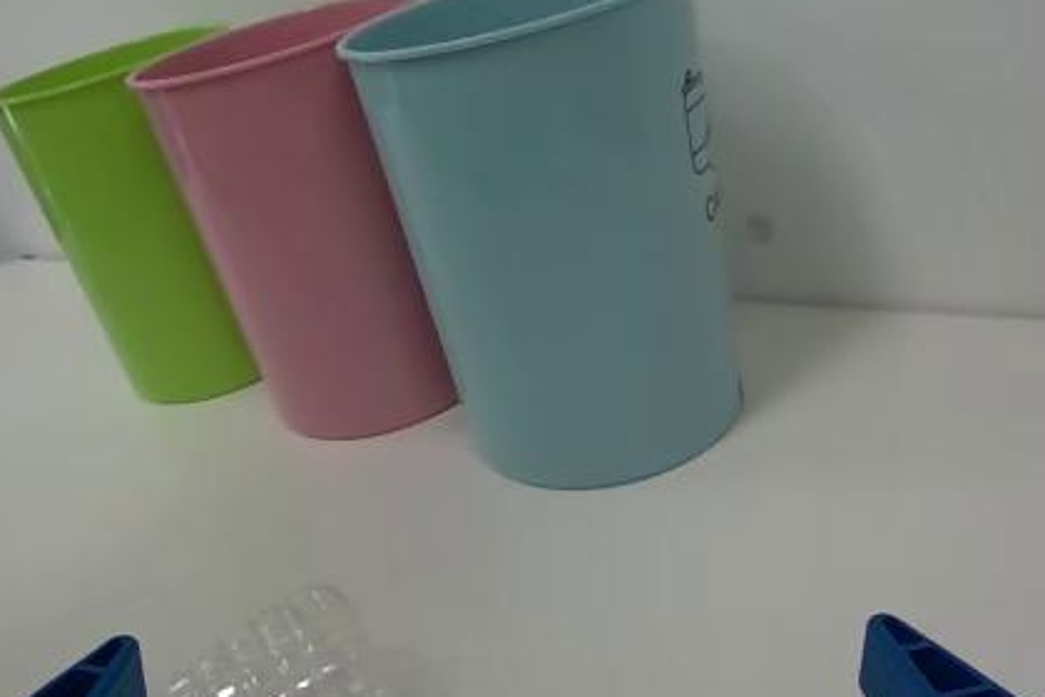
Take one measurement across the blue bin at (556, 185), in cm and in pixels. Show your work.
Actual span ≈ 14.2 cm
Edges: (422, 270), (716, 186)
Span in pixels = √((716 − 422)² + (270 − 186)²) = 306 px
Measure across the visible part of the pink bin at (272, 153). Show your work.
Actual span ≈ 26.8 cm
Edges: (264, 23), (366, 433)
Span in pixels = √((366 − 264)² + (433 − 23)²) = 422 px
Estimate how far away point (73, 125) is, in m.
0.584
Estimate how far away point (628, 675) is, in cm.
37.5
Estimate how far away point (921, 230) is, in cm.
52.8
